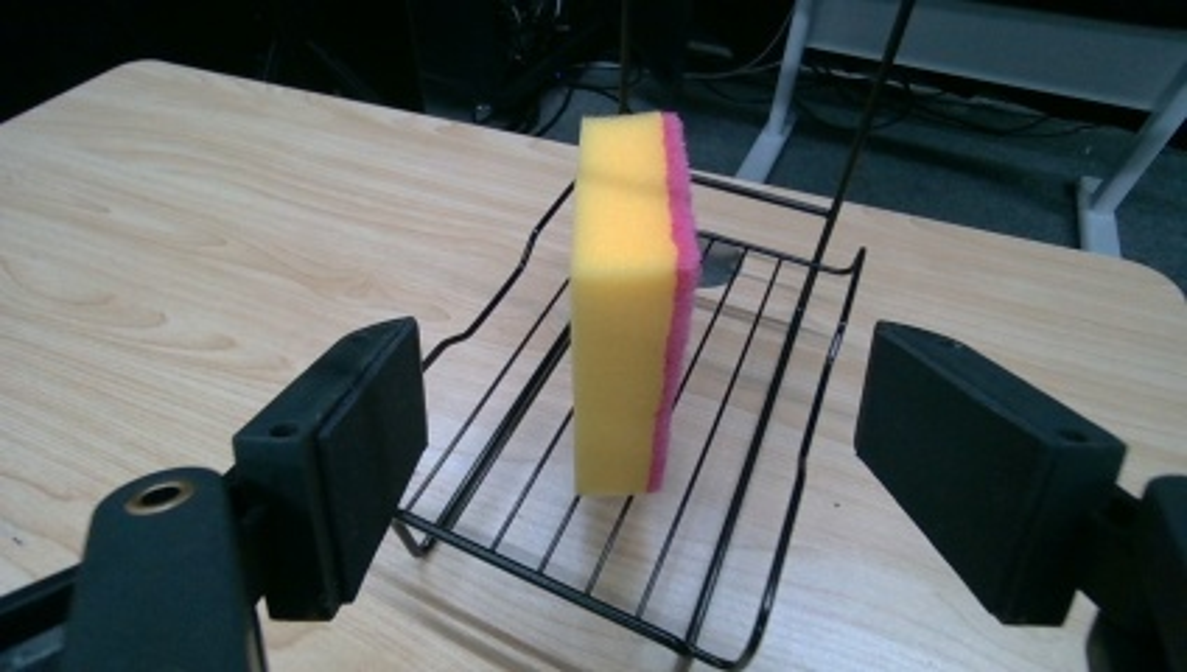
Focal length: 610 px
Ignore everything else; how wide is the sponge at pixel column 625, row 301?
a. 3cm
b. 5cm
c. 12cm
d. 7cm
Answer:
a. 3cm
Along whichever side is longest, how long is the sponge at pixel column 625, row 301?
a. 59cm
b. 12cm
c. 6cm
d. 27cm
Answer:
b. 12cm
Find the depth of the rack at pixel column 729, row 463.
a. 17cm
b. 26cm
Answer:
b. 26cm
